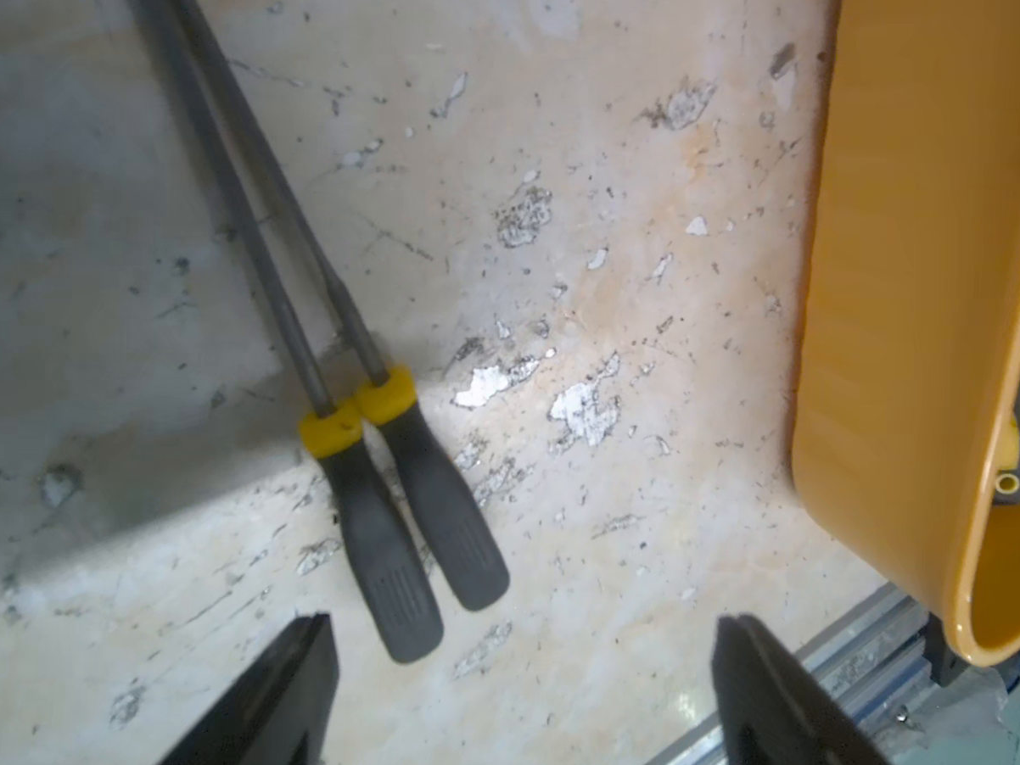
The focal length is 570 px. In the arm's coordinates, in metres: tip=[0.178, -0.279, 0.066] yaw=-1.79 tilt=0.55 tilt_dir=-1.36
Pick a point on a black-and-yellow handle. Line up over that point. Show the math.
Black-and-yellow handle: at (451, 522)
Where the gripper would land: (456, 525)
Error right in the picture ≈ -0.001 m
Error up in the picture ≈ 0.001 m
Picture right, in the arm's axes = (cos(yaw), sin(yaw)) = (cos(-1.79), sin(-1.79)) = (-0.217, -0.976)
Picture up, in the arm's axes = (-sin(yaw), cos(yaw)) = (0.976, -0.217)
Move = error right × picture right + error up × picture up = -0.001 × (-0.217, -0.976) + 0.001 × (0.976, -0.217) = (0.001, 0.001) m
New position = tip + move = (0.178, -0.279) + (0.001, 0.001) = (0.179, -0.278) m
Length of the move = √(0.001² + 0.001²) = 0.001 m
Already lined up (within 0.02 m)? 0.001 < 0.02, so yes
